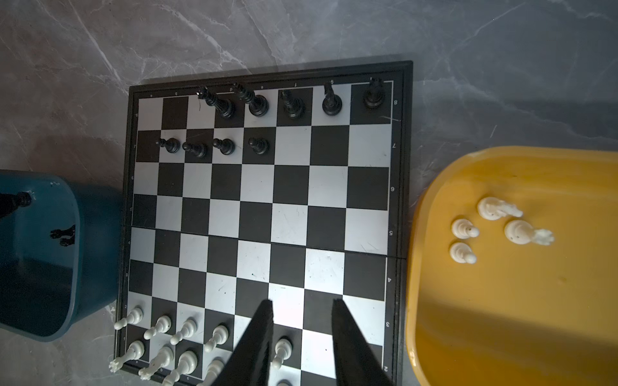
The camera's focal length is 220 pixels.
From the wrist camera's view, which side of the glossy white pawn @ (164, 322) faces away from the gripper: left or right? left
Scanning sideways across the image, starting from which edge, left or right, would the glossy white pawn @ (164, 322) turn up later? right
